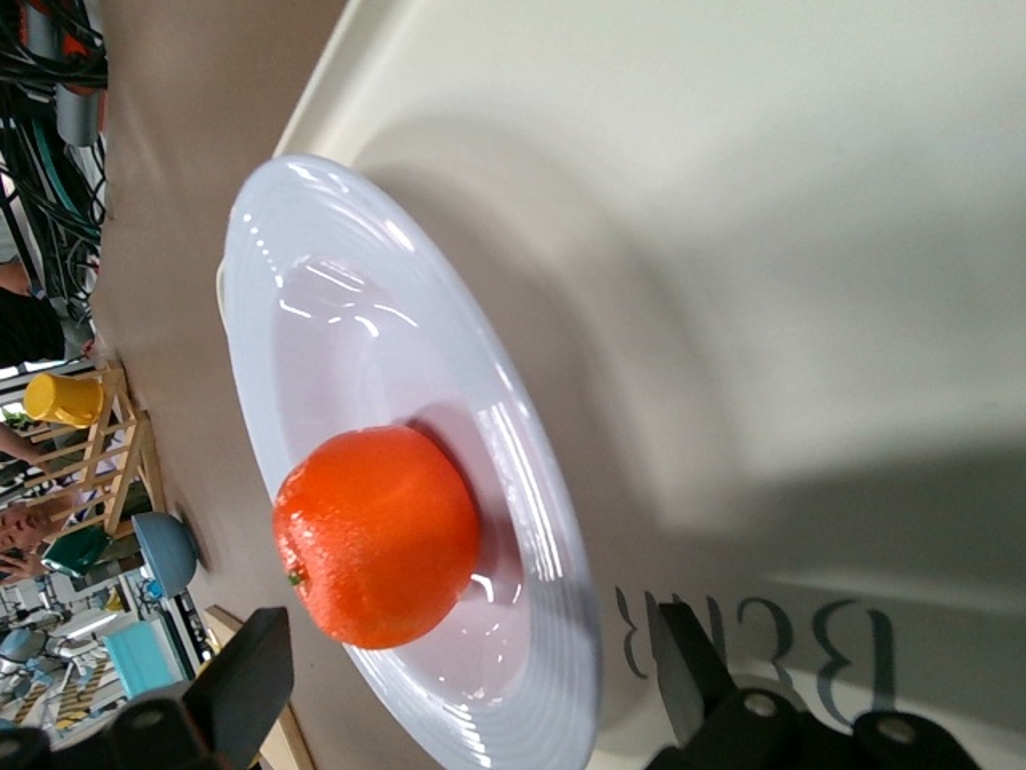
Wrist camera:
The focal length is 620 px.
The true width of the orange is 2.5 inches.
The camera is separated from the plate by 9.0 inches.
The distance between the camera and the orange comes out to 7.4 inches.
